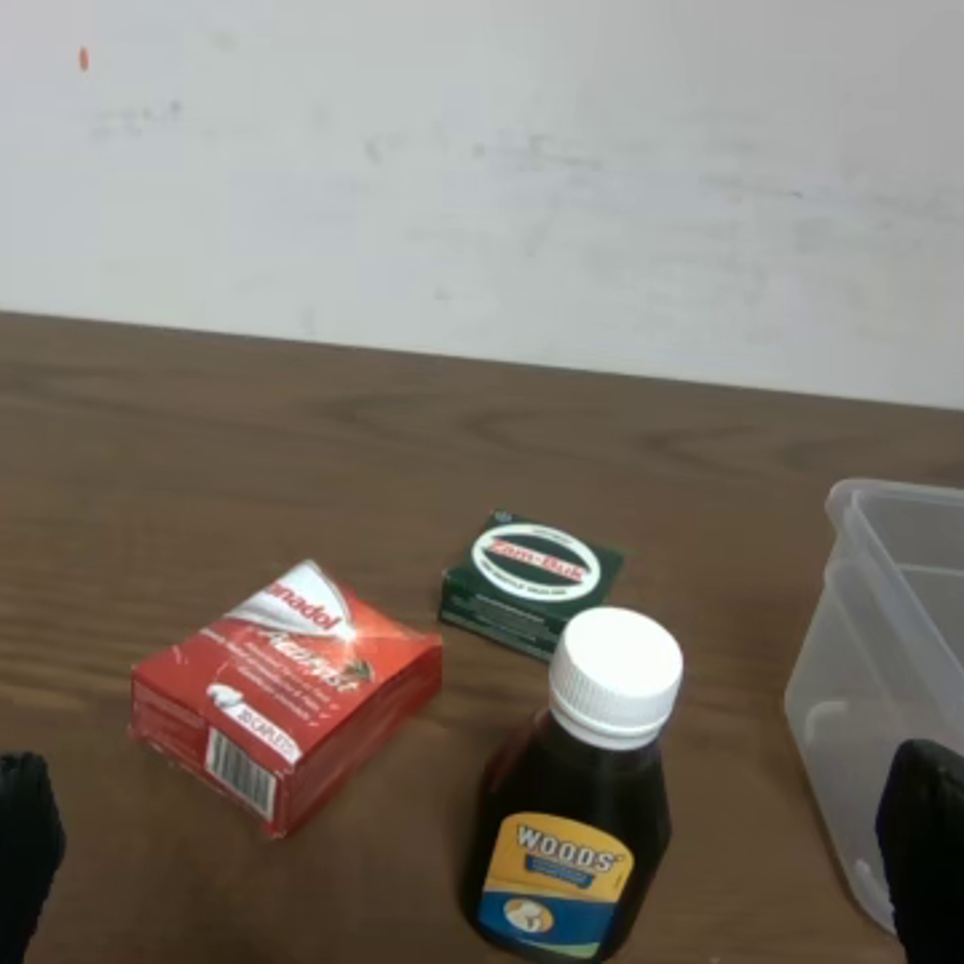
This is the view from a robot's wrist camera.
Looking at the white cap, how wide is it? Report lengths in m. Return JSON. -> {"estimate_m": 0.029}
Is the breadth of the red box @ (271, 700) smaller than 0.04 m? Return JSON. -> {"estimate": false}
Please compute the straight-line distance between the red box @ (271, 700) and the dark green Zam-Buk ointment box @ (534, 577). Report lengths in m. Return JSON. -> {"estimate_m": 0.133}
